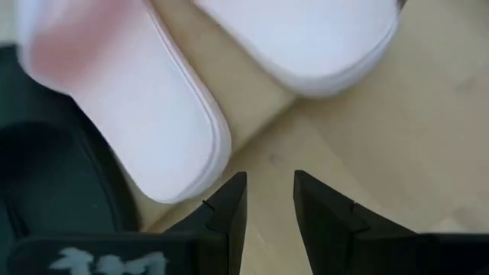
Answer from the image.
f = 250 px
Input: What lateral offset separates the black slide at x=65, y=195 from the gripper's fingertips, in millimeters?
Output: Left: 151 mm
Input: tool tip to the pink slide at x=101, y=53, distance please
I need it in millimeters.
Output: 150 mm
Input: 200 mm forward along the gripper axis — would that still leave it short of the black slide at x=65, y=195? Return a boolean.
Output: False
